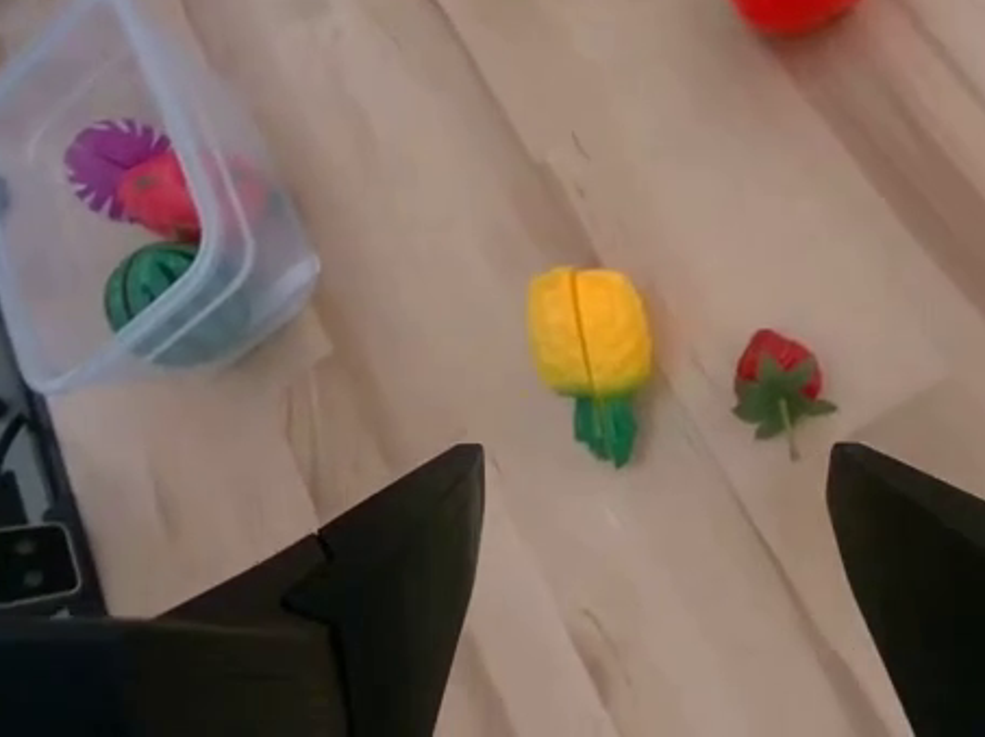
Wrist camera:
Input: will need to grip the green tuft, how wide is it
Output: roughly 2.4 centimetres
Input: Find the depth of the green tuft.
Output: roughly 27.7 centimetres
